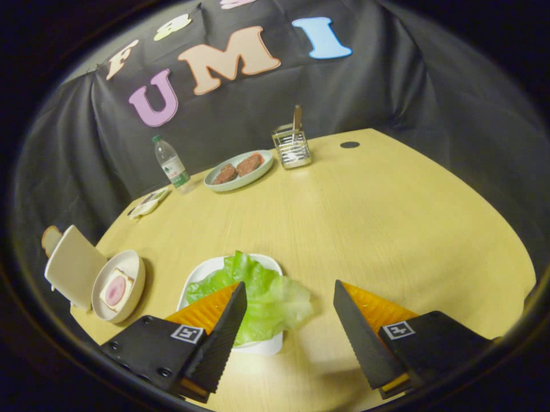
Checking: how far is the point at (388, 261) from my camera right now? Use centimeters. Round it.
~18 centimeters.
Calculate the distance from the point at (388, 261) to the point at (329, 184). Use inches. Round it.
~8 inches.
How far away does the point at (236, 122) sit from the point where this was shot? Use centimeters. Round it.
~73 centimeters.
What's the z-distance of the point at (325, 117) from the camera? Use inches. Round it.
~25 inches.
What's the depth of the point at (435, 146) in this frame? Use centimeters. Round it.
~54 centimeters.
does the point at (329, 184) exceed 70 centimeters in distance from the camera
No.
